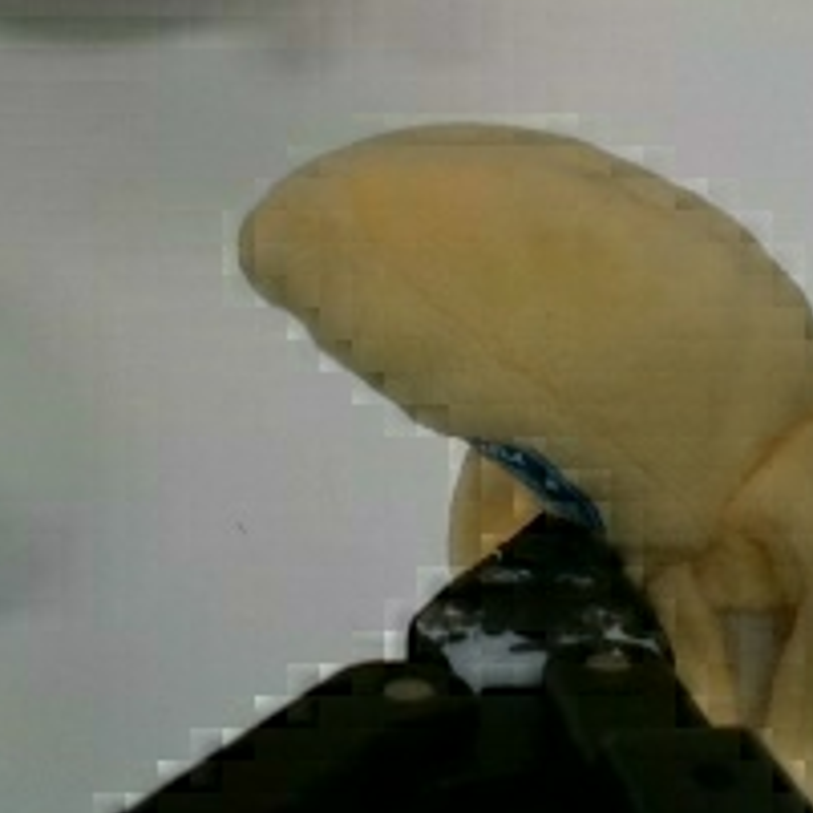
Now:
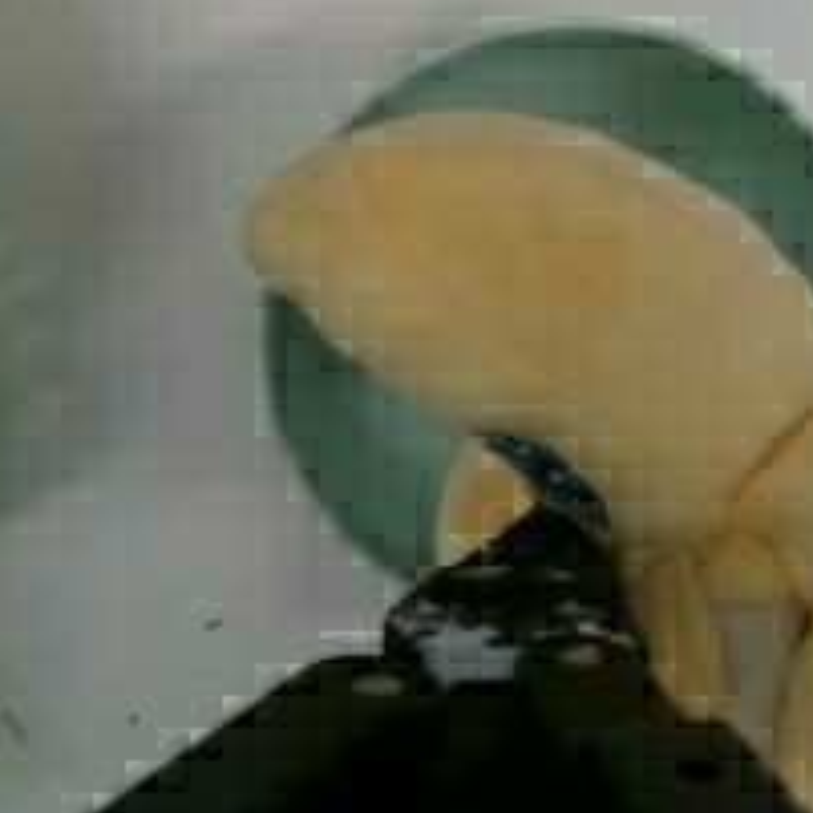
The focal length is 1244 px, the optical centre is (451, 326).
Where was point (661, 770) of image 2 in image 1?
on the gripper
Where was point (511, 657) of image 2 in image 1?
on the gripper
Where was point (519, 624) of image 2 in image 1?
on the gripper
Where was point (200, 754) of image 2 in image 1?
on the gripper
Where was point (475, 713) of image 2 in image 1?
on the gripper
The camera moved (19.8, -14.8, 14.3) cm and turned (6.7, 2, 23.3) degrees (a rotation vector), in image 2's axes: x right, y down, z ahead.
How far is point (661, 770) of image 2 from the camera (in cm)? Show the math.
Match in image 1: it moves with the camera, so can't triangulate
Estimated depth ≈ 8.6 cm
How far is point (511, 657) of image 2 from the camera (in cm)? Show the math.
Match in image 1: it moves with the camera, so can't triangulate
Estimated depth ≈ 11.5 cm
